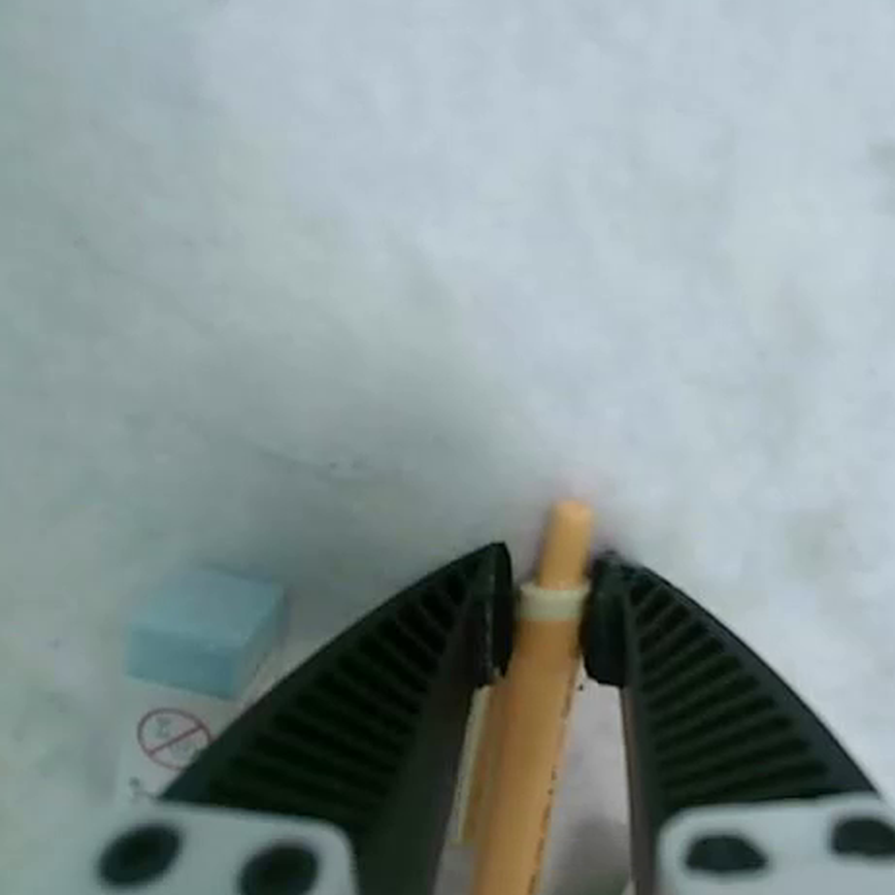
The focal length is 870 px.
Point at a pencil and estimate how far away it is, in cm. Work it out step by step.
Pixel: (529, 748)
Endpoints: (503, 696), (569, 708)
Size in pixels = √((569 − 503)² + (708 − 696)²) = 67 px
Real size ≈ 1.0 cm
Depth = focal length × real size / size in pixels = 870 × 1.0 / 67 = 13.0 cm
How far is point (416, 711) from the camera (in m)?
0.097
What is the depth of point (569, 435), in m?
0.133
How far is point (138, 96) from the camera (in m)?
0.117
